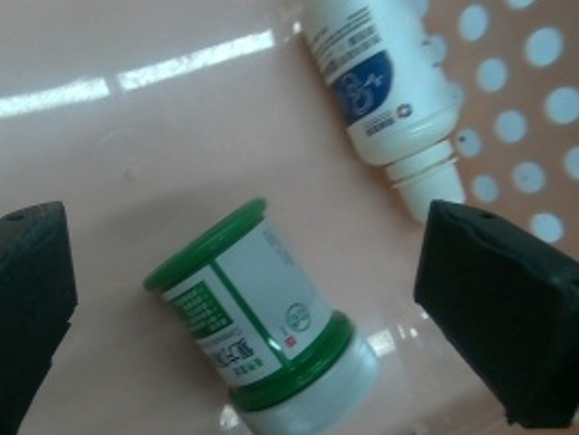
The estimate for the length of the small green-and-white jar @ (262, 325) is 55 millimeters.
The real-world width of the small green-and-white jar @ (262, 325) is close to 31 millimeters.
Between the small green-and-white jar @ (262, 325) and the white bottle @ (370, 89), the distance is 74 millimeters.
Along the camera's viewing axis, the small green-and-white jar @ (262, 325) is 110 millimeters out.
